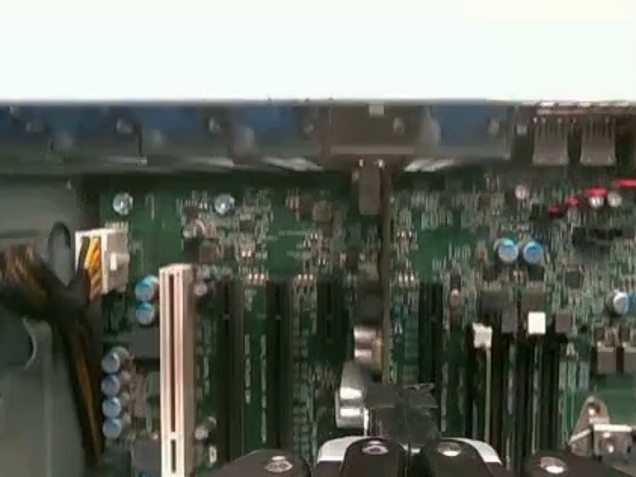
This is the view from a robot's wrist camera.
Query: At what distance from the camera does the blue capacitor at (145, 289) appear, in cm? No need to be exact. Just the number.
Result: 24
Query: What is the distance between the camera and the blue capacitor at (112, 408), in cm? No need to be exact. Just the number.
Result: 24
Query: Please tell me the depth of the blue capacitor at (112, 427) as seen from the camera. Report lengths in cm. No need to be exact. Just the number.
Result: 24
